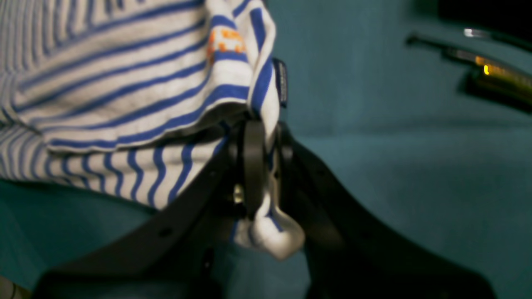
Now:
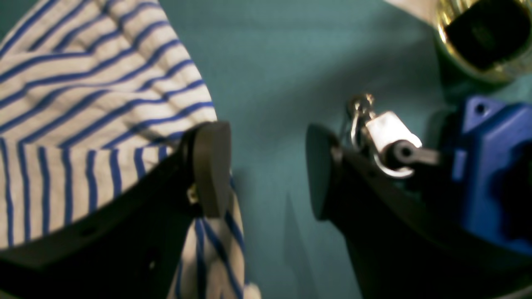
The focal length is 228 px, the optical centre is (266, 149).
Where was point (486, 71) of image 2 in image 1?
out of view
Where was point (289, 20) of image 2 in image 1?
out of view
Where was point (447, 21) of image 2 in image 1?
out of view
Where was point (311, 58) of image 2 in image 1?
out of view
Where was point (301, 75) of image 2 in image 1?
out of view
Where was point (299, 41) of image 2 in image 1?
out of view
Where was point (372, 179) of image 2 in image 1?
on the gripper
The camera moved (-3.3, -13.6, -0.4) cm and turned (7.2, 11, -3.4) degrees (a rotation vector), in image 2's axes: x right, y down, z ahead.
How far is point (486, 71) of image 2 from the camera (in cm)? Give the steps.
In image 1: out of view, so can't triangulate
Depth ~ 16.7 cm
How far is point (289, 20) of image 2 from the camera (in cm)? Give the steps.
In image 1: out of view, so can't triangulate
Depth ~ 18.3 cm
